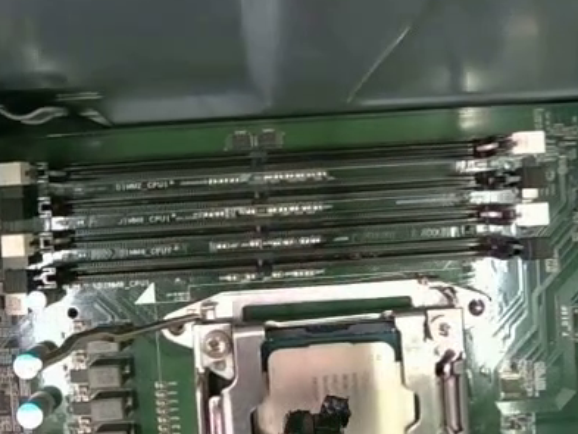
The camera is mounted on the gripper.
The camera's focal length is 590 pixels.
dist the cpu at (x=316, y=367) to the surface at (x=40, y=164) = 10.2 cm
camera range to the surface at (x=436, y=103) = 17.7 cm
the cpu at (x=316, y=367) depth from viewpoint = 17.7 cm
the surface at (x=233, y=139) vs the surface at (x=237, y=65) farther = the surface at (x=233, y=139)
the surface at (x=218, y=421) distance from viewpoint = 17.7 cm
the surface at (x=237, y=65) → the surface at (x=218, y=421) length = 10.8 cm
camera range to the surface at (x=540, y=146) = 16.9 cm
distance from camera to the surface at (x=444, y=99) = 17.6 cm
